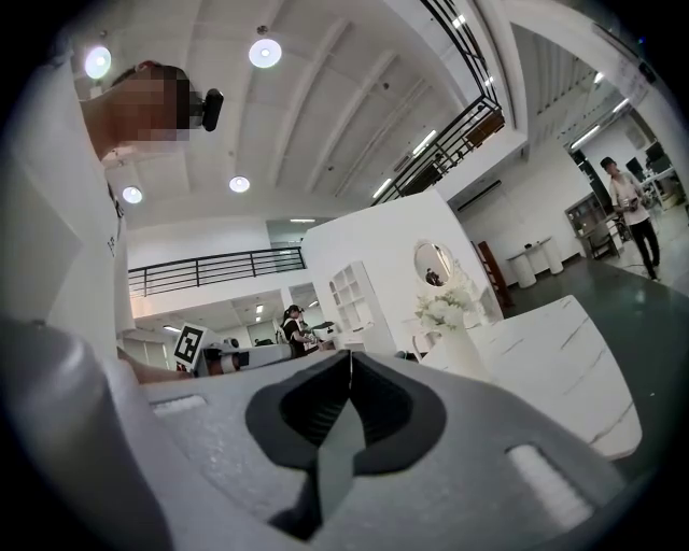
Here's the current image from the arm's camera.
Query: Tell me how far into the scene the spot at pixel [304, 246] sits, measured from the camera.
Result: 4.8 meters.
Query: Compared with the spot at pixel [323, 215], is the spot at pixel [410, 273] farther from the camera? True or false?
Result: False.
Query: How far away does the spot at pixel [332, 127] sit from the point where this was shot?
Result: 4.2 meters.
Query: Please tell me the depth of the spot at pixel [242, 277] as seen from the camera.
Result: 4.1 meters.
Query: Which one's nearer, the spot at pixel [350, 184] or the spot at pixel [308, 248]?
Result: The spot at pixel [308, 248].
Query: How far from the spot at pixel [350, 184] is the spot at pixel [332, 127]?
Result: 2.6 meters.
Query: Estimate, in the real 3D scene, the distance from the spot at pixel [323, 215] to the spot at pixel [242, 277].
Result: 3.8 meters.
